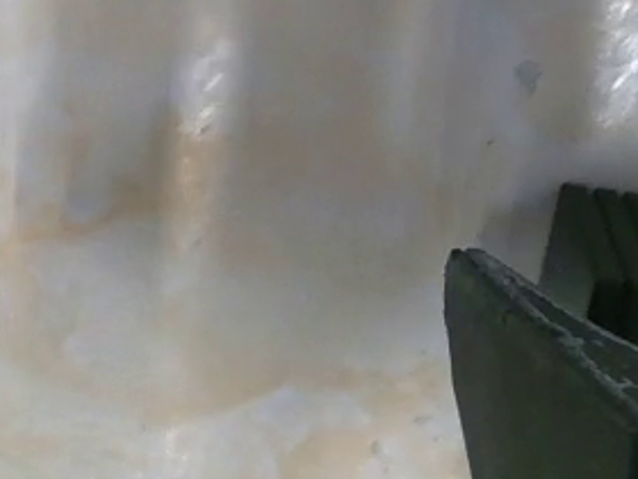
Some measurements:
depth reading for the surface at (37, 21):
15 cm.
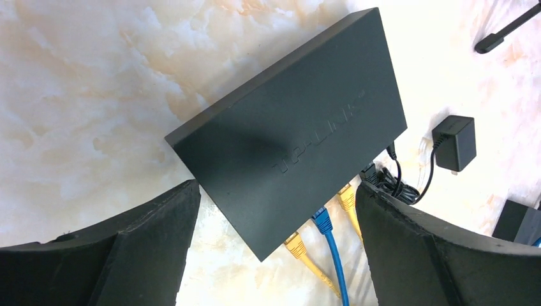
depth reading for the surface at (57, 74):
13 cm.
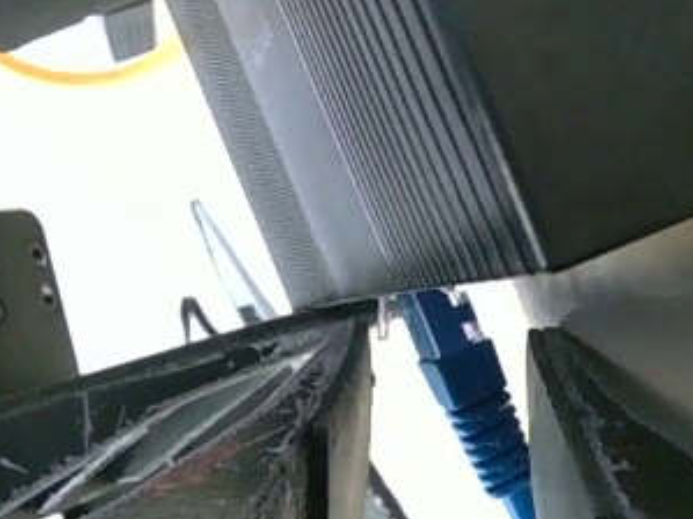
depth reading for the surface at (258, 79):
14 cm.
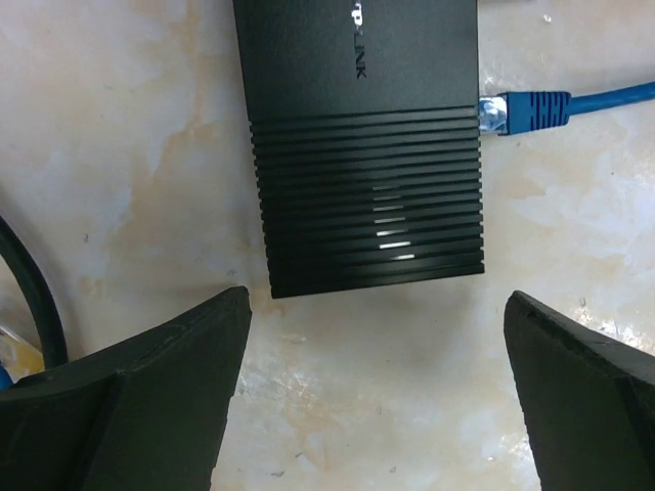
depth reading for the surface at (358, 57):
12 cm.
